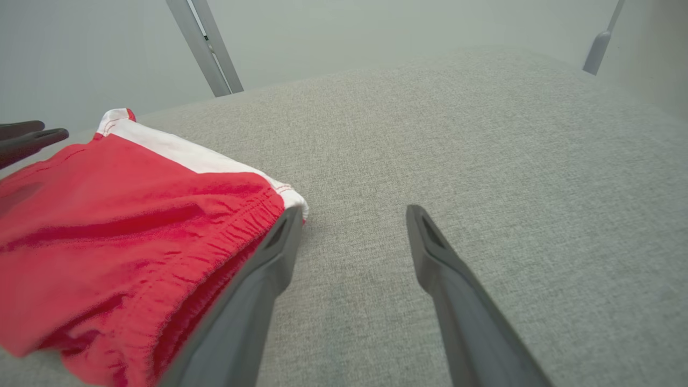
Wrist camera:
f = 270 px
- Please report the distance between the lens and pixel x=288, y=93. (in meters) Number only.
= 0.326
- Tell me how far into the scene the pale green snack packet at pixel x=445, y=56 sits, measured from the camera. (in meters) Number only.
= Pale green snack packet not visible.
